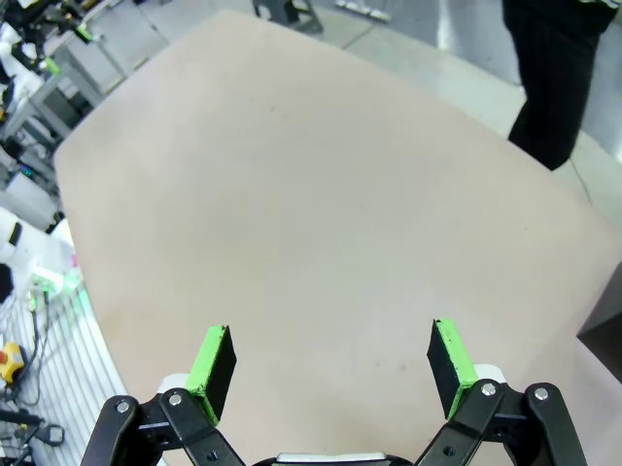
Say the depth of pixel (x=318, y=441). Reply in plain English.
Around 32.8 centimetres.
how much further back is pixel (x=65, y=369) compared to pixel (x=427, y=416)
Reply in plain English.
It's 30.7 centimetres deeper.
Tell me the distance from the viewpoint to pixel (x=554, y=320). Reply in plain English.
Estimated at 31.1 centimetres.
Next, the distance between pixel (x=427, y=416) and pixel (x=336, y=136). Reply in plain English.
Approximately 37.9 centimetres.
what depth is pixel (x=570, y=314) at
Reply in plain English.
About 30.7 centimetres.
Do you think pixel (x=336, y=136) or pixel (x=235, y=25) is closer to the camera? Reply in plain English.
Pixel (x=336, y=136), it seems.
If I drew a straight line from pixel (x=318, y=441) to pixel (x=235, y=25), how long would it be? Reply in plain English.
It comes to 85.0 centimetres.
